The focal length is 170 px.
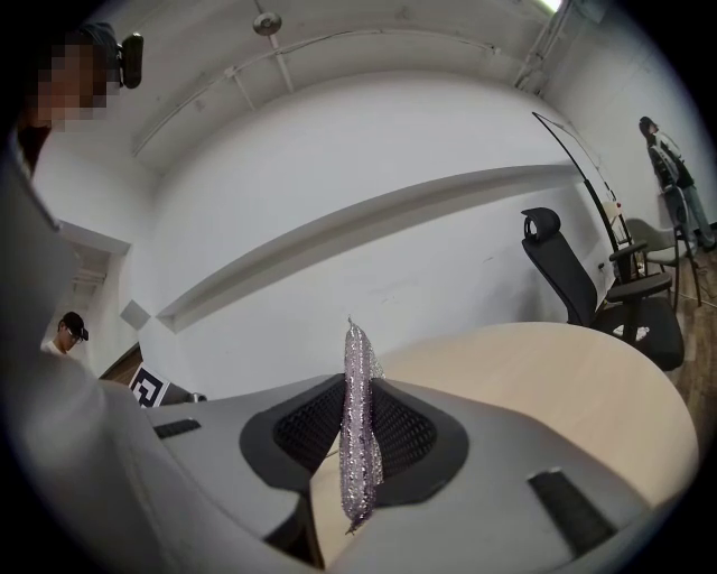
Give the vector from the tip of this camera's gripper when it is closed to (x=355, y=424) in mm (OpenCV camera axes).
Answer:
(5, 32, -18)

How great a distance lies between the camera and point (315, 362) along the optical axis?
848 millimetres

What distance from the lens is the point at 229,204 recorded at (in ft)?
2.77

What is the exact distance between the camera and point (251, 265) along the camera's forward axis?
0.90m

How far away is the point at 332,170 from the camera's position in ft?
2.71

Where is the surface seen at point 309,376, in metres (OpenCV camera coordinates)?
(-0.269, 0.480, 0.840)

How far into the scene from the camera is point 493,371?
12.31 inches

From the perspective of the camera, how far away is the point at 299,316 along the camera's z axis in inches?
34.84

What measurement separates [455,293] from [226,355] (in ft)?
4.70

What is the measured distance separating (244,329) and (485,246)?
1.55m

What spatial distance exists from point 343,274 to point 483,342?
705mm

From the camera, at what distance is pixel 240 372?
0.86m

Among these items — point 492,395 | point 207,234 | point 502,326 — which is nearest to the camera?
point 492,395

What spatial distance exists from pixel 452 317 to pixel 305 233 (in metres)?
0.91

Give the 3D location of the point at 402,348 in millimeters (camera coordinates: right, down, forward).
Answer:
(220, 306, 818)

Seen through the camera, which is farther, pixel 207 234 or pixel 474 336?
pixel 207 234

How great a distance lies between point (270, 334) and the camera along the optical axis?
87.9 centimetres

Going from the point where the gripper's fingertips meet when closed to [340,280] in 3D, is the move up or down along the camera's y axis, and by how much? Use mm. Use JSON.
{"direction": "up", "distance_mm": 90}

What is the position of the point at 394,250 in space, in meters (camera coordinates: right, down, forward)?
(0.195, -0.204, 0.905)

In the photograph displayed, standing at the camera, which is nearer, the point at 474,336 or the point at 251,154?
the point at 474,336

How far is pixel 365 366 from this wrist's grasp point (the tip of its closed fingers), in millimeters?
12

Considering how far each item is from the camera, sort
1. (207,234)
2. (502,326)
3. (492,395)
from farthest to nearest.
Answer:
(207,234) > (502,326) > (492,395)

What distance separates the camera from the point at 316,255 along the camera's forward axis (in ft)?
3.03

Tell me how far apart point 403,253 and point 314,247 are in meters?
0.50

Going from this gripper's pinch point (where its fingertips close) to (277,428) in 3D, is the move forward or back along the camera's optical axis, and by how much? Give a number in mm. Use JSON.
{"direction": "back", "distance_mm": 58}

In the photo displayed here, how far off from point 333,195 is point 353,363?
0.88 meters
